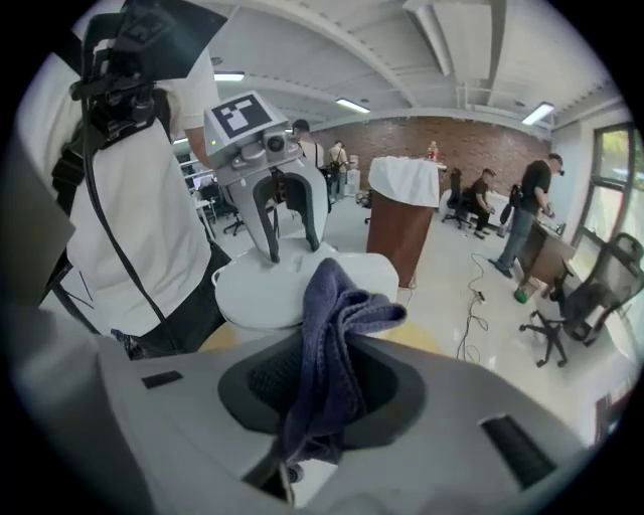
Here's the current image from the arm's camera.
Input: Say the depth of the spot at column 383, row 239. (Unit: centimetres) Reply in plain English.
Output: Relative to the camera, the spot at column 383, row 239 sits at a depth of 98 cm.
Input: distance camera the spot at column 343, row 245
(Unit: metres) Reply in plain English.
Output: The camera sees the spot at column 343, row 245 at a depth of 2.02 m.
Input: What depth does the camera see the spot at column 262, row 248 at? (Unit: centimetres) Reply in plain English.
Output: The range from the camera to the spot at column 262, row 248 is 14 cm.
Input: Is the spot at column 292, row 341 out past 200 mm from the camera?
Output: No
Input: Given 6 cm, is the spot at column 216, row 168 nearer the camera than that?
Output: No
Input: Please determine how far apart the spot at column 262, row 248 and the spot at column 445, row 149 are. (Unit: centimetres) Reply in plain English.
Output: The 3D distance between the spot at column 262, row 248 and the spot at column 445, row 149 comes to 447 cm.
